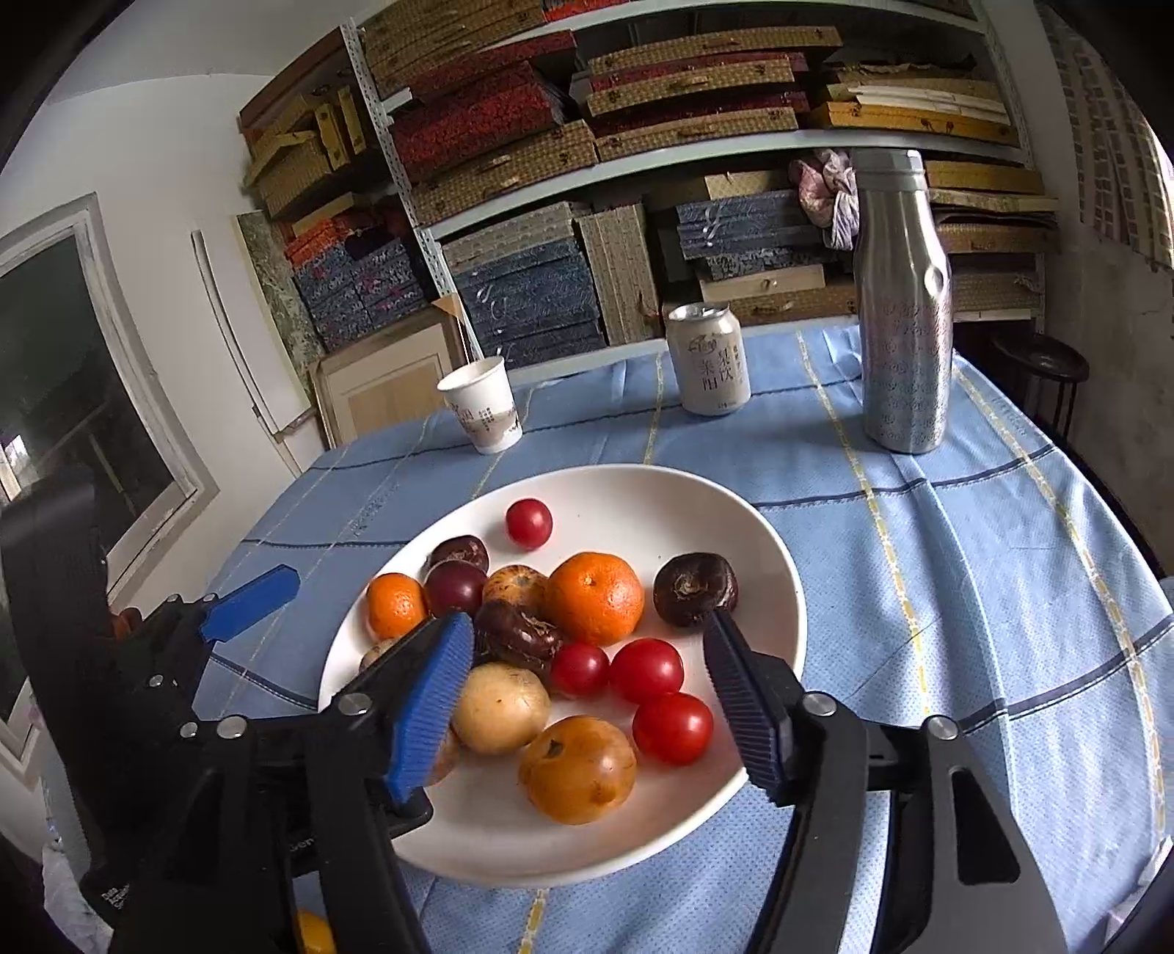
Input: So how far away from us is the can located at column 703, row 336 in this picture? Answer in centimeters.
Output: Approximately 33.8 cm
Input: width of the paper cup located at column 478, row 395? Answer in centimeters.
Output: Approximately 5.8 cm
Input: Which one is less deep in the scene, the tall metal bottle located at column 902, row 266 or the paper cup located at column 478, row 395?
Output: The tall metal bottle
